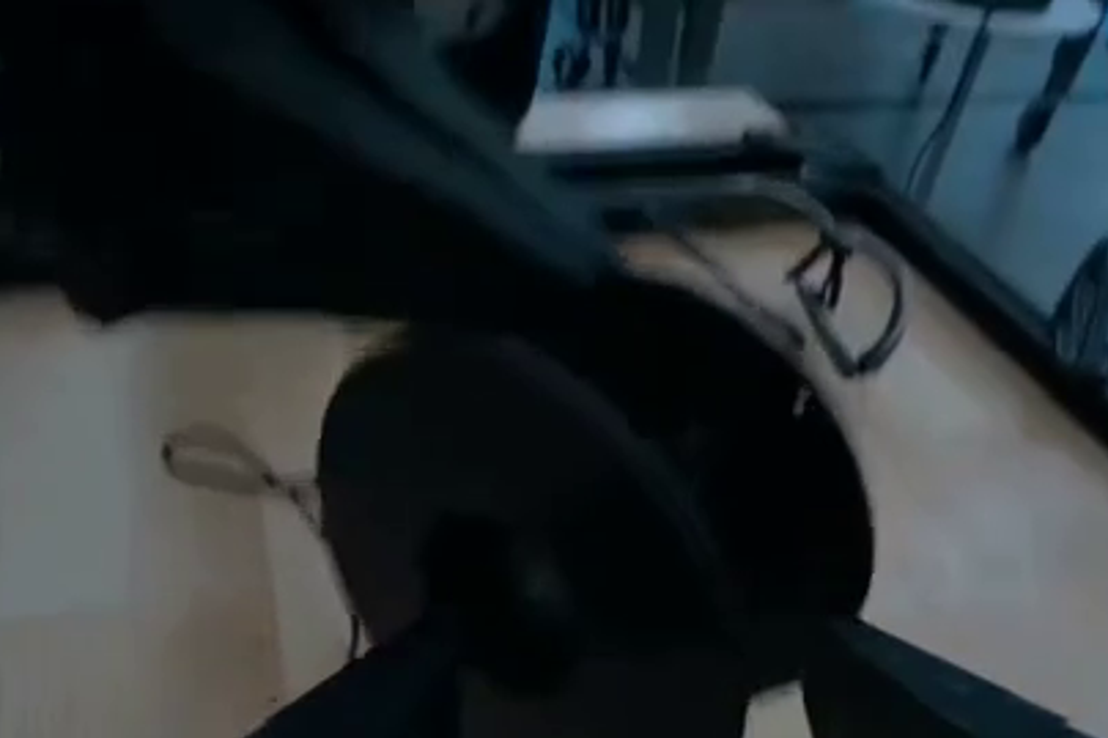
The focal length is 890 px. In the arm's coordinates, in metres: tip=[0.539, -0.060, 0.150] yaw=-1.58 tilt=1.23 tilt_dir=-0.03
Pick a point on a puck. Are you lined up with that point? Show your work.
Puck: at (541, 591)
Spot straight below the gripper: (620, 704)
Offset right in the image ≈ -0.010 m
Offset up in the image ≈ 0.014 m
Image right, in the arm's axes = (cos(yaw), sin(yaw)) = (cos(-1.58), sin(-1.58)) = (-0.009, -1.000)
Image up, in the arm's axes = (-sin(yaw), cos(yaw)) = (1.000, -0.009)
Move = offset right × image right + offset up × image up = -0.010 × (-0.009, -1.000) + 0.014 × (1.000, -0.009) = (0.014, 0.010) m
Target = tip + move = (0.539, -0.060) + (0.014, 0.010) = (0.553, -0.050) m
Length of the move = √(0.014² + 0.010²) = 0.017 m
Lined up (within 0.02 m)? 0.017 < 0.02, so yes
